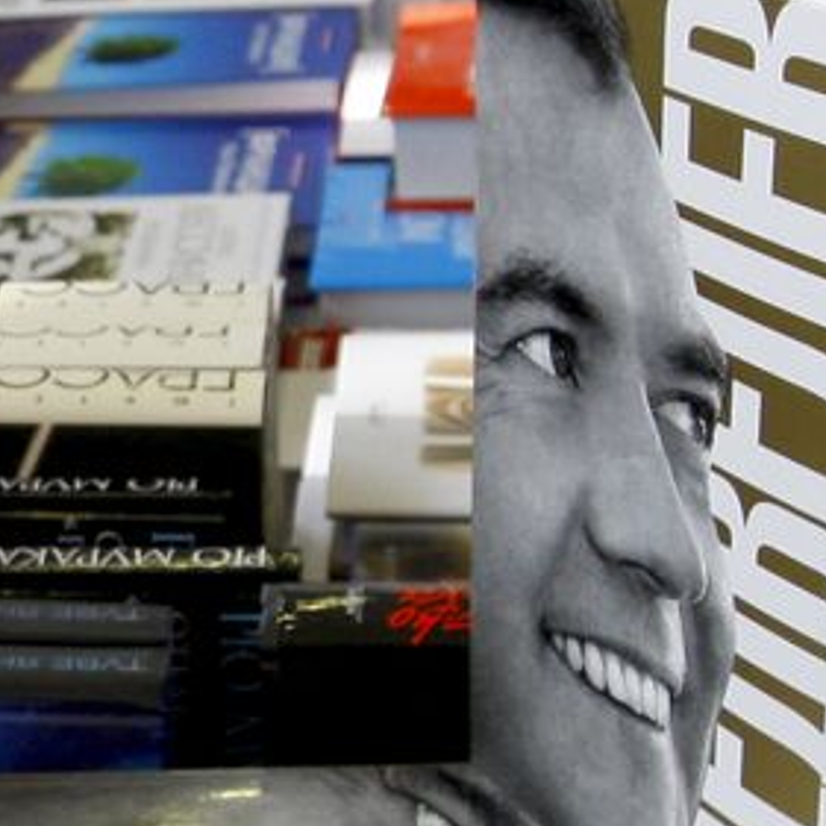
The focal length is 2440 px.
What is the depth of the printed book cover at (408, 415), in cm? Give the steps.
Endpoints: (399, 330), (399, 519)
Real size ≈ 8.5 cm
Size in pixels = 519 − 330 = 189 px
Distance from the camera = focal length × real size / size in pixels = 2440 × 8.5 / 189 = 109.7 cm
